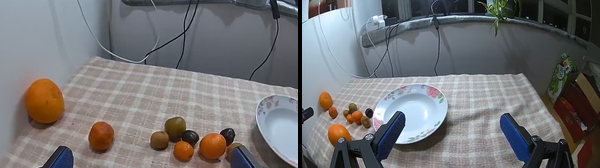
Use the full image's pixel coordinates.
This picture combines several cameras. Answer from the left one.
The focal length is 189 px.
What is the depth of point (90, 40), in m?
0.467
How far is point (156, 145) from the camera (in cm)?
25.4
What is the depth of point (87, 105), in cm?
32.4
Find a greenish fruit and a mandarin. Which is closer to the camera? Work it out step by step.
Greenish fruit: pixel (174, 127), depth ≈ 26.5 cm
Mandarin: pixel (100, 135), depth ≈ 23.6 cm
Compare the depths: 23.6 < 26.5
Closer to the camera: mandarin
